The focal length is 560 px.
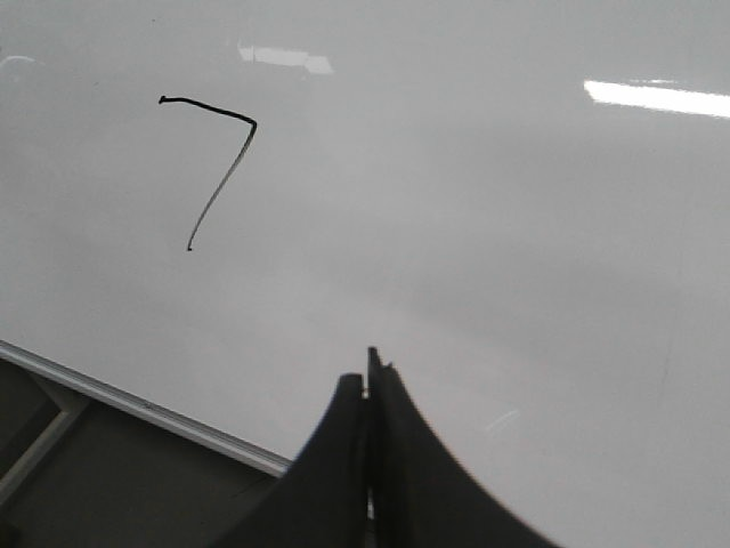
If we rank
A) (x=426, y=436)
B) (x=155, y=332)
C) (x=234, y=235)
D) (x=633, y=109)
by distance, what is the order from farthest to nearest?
(x=155, y=332)
(x=234, y=235)
(x=633, y=109)
(x=426, y=436)

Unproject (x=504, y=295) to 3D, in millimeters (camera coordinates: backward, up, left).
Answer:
(-335, -20, -85)

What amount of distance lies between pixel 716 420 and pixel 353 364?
0.215 m

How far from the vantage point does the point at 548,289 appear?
324 mm

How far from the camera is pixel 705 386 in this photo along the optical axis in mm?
300

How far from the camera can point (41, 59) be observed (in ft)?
1.487

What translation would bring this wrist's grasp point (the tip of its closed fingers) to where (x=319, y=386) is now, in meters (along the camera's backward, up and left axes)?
(-0.290, -0.059, 0.033)

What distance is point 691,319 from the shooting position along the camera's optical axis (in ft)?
0.972

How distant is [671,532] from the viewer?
324 mm

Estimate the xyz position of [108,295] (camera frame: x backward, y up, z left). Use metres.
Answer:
(-0.482, -0.029, 0.215)

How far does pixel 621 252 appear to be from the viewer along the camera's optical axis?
303mm

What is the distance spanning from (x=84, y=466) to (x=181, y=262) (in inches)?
38.12

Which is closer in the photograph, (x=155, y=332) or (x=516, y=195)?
(x=516, y=195)

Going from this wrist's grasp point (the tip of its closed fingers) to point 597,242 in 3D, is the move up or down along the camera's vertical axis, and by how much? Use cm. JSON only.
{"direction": "up", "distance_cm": 4.2}

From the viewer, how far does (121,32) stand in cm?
41.6

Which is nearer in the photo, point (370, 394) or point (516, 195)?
point (370, 394)

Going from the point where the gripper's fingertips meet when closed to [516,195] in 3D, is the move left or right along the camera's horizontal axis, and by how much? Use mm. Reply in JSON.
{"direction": "right", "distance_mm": 85}

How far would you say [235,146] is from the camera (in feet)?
1.299

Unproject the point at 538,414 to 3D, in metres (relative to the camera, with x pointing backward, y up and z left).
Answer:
(-0.342, -0.093, -0.107)

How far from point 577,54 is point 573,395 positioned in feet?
0.622

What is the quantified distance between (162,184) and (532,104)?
277mm

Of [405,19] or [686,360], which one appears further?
[405,19]

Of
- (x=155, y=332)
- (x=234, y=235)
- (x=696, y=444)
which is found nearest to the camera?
(x=696, y=444)

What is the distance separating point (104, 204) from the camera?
46.3cm

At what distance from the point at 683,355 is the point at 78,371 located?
48.2 centimetres

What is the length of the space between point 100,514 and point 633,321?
114.8cm

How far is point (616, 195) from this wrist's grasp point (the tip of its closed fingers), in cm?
23.4
